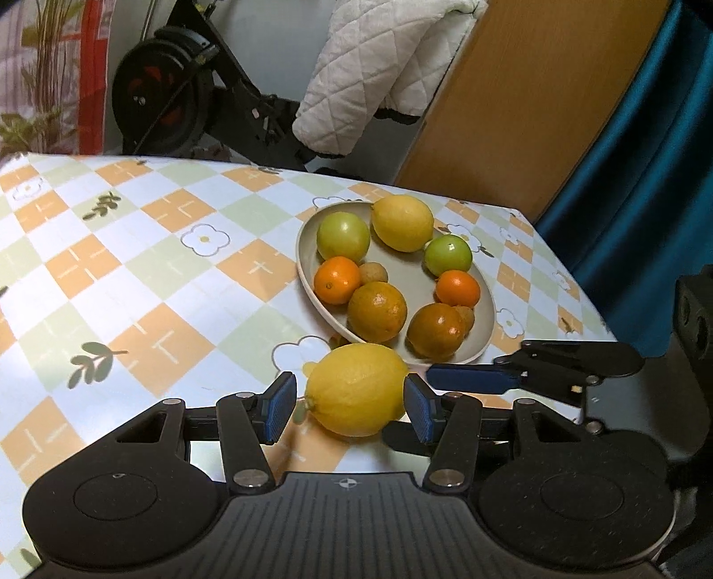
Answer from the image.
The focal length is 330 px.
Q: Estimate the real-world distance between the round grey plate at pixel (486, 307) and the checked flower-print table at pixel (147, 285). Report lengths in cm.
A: The segment joining the round grey plate at pixel (486, 307) and the checked flower-print table at pixel (147, 285) has a length of 30.3 centimetres.
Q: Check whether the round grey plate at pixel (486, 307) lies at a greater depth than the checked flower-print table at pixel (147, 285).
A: yes
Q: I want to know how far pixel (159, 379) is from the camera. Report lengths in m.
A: The depth of pixel (159, 379) is 0.183 metres.
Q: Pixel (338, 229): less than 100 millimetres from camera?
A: no
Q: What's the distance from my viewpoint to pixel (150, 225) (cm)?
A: Relative to the camera, pixel (150, 225) sits at a depth of 25.8 centimetres.
